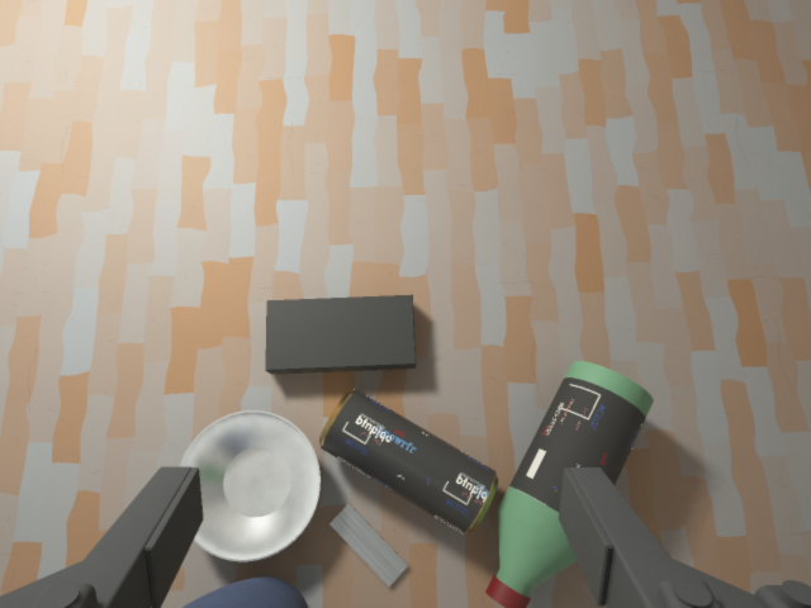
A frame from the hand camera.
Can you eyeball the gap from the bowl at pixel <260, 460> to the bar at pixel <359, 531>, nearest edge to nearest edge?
2.5 cm

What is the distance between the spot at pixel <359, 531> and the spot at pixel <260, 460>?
9.8 cm

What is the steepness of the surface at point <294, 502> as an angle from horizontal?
38 deg

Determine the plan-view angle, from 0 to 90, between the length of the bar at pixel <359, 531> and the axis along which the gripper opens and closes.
44 deg

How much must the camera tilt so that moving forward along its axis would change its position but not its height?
75 deg

